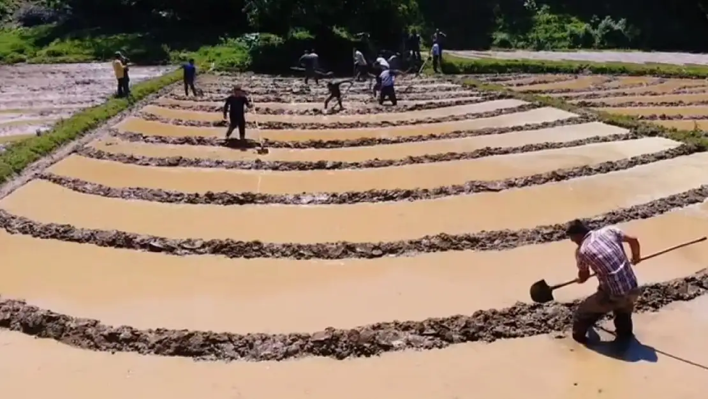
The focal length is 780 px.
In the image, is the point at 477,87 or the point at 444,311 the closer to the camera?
the point at 444,311

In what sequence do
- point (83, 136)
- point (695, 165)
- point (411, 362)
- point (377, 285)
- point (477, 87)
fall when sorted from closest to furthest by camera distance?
point (411, 362) < point (377, 285) < point (695, 165) < point (83, 136) < point (477, 87)

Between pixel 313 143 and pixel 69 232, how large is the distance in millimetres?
4827

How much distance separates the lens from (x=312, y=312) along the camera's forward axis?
20.3ft

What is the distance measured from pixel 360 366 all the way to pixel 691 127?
10.3 m

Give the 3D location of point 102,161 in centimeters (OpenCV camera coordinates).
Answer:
(-359, -54, 1115)

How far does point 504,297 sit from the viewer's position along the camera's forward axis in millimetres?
6426

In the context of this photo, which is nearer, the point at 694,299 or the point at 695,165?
the point at 694,299

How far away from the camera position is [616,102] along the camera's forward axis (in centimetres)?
1644

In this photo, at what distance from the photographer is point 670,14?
3144 cm

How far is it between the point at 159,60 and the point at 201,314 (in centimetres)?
2140

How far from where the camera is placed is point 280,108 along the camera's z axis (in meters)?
15.6

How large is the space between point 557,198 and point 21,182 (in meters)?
6.74

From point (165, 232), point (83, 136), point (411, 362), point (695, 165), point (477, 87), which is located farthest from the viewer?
point (477, 87)

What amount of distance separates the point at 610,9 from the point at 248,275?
29118 mm

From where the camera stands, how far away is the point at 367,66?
2131 centimetres

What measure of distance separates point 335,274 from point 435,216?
1940mm

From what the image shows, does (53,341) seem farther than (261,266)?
No

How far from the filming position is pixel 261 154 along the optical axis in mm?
11445

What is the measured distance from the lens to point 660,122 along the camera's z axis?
13.9 metres

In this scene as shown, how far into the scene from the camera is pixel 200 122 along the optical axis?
13945 mm

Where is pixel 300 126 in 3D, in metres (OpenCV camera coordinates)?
(-0.94, -1.28, 13.60)

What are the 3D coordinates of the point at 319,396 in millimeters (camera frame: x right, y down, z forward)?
(-224, 1268, 5047)
